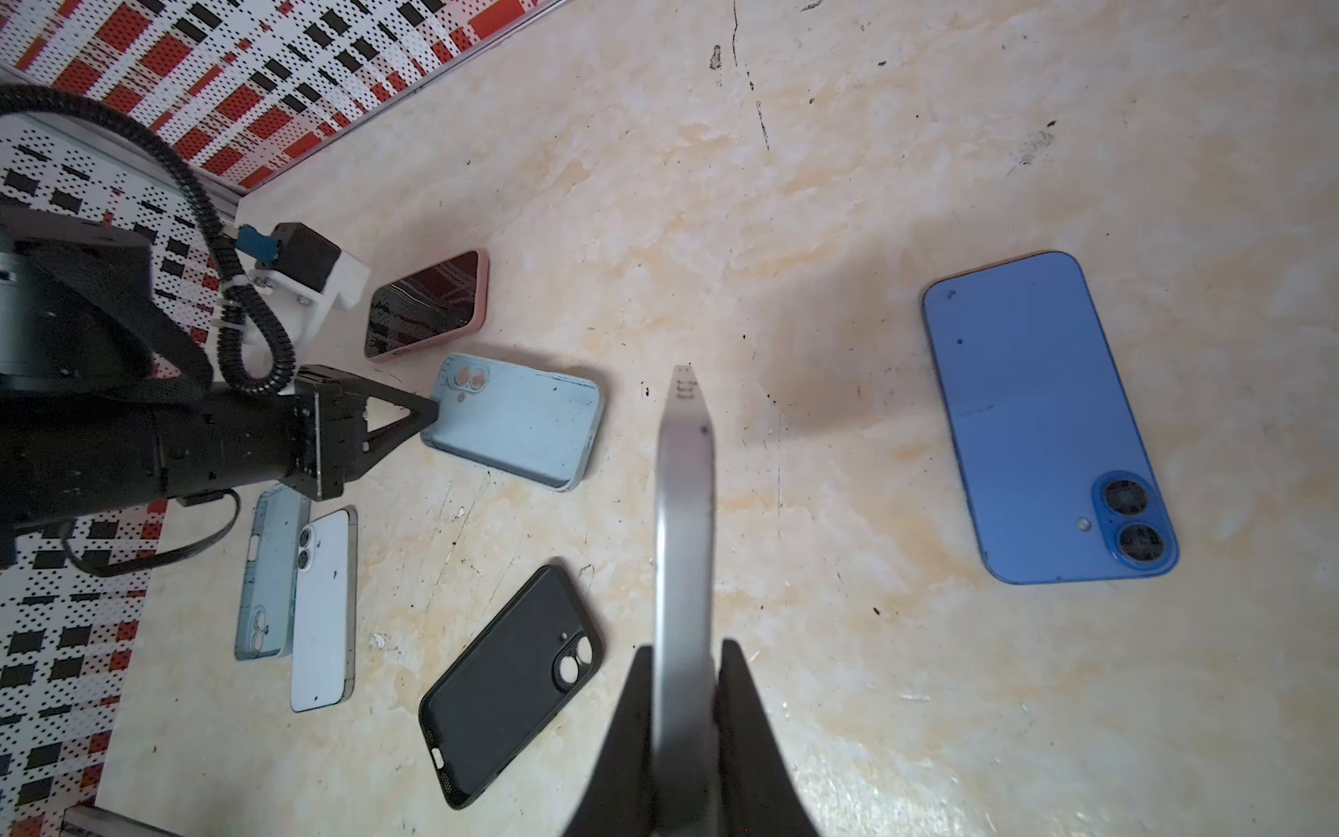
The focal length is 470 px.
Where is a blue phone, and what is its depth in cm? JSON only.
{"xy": [1067, 507], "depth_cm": 20.9}
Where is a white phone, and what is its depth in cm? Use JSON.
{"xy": [328, 542], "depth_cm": 41.5}
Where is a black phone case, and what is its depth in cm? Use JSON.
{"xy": [499, 692], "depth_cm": 31.4}
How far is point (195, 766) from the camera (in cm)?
43.3
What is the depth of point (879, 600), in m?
0.238
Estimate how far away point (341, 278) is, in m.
0.290
